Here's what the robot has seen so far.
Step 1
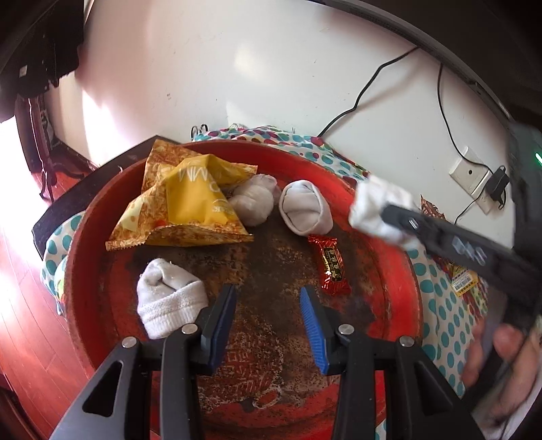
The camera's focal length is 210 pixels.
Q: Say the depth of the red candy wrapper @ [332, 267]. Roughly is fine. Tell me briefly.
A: 18 cm, roughly.
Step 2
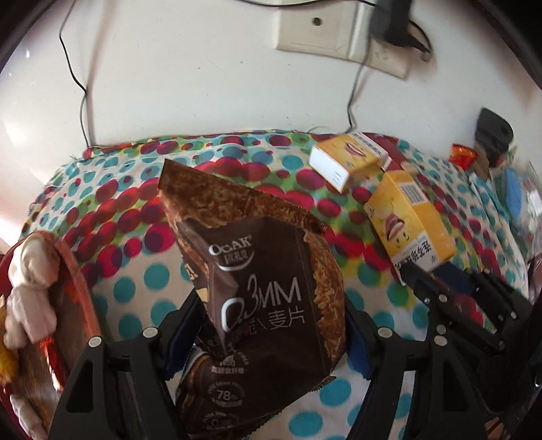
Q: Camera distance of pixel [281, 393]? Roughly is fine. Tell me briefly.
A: About 6 cm from the camera.
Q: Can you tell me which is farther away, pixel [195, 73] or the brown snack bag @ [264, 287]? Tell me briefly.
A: I think pixel [195, 73].
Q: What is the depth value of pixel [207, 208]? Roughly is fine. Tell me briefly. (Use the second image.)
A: Estimated at 8 cm.
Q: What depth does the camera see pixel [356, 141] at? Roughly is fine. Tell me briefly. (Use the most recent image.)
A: 21 cm or so.
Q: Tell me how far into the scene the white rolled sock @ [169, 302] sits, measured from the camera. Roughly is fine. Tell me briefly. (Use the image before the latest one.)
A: Roughly 11 cm.
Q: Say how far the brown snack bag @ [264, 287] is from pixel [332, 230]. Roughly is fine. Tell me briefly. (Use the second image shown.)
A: It comes to 12 cm.
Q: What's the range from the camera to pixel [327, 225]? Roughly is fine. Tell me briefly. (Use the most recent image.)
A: I'd estimate 19 cm.
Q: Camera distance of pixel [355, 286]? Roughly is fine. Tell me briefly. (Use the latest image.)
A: Pixel [355, 286] sits about 16 cm away.
